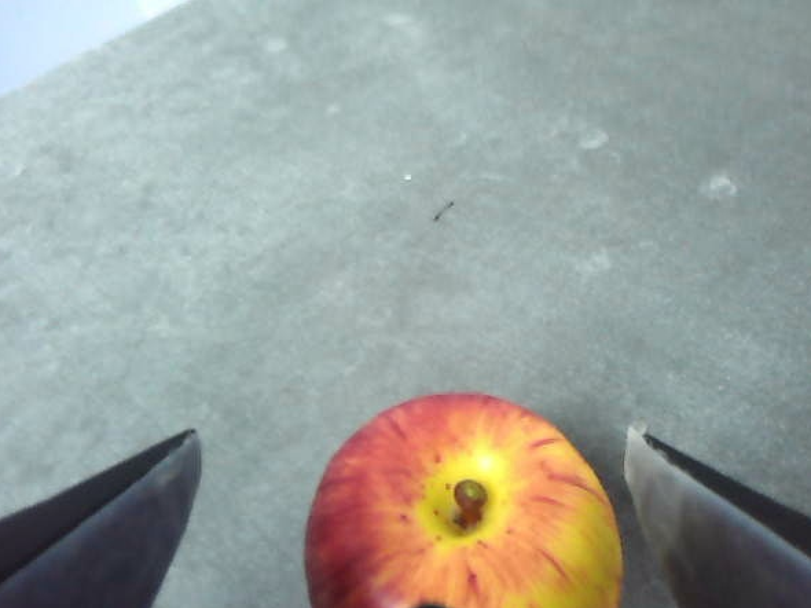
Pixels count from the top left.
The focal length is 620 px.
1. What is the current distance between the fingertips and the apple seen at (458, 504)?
1.5 centimeters
